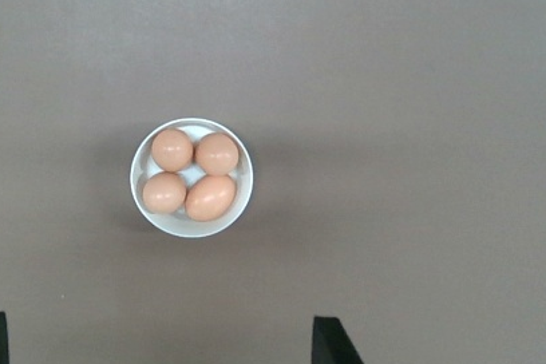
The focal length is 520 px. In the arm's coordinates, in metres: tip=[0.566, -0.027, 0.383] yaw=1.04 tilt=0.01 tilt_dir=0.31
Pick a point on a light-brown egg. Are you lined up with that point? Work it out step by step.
Light-brown egg: pixel (173, 146)
Where the gripper would land: (181, 157)
Offset right in the image ≈ -0.007 m
Offset up in the image ≈ 0.011 m
Image right, in the arm's axes = (cos(yaw), sin(yaw)) = (cos(1.04), sin(1.04)) = (0.506, 0.862)
Image up, in the arm's axes = (-sin(yaw), cos(yaw)) = (-0.862, 0.506)
Move = offset right × image right + offset up × image up = -0.007 × (0.506, 0.862) + 0.011 × (-0.862, 0.506) = (-0.013, 0.000) m
Goal = tip + move = (0.566, -0.027) + (-0.013, 0.000) = (0.553, -0.027) m
Length of the move = √((-0.013)² + 0.000²) = 0.013 m
Lined up (within 0.02 m)? 0.013 < 0.02, so yes
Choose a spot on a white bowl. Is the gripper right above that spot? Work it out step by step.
White bowl: pixel (175, 224)
Where the gripper would land: (181, 157)
Offset right in the image ≈ -0.007 m
Offset up in the image ≈ -0.070 m
Image right, in the arm's axes = (cos(yaw), sin(yaw)) = (cos(1.04), sin(1.04)) = (0.506, 0.862)
Image up, in the arm's axes = (-sin(yaw), cos(yaw)) = (-0.862, 0.506)
Move = offset right × image right + offset up × image up = -0.007 × (0.506, 0.862) + (-0.070) × (-0.862, 0.506) = (0.057, -0.041) m
Goal = tip + move = (0.566, -0.027) + (0.057, -0.041) = (0.623, -0.068) m
Length of the move = √(0.057² + (-0.041)²) = 0.070 m
Lined up (within 0.02 m)? 0.070 ≥ 0.02, so no
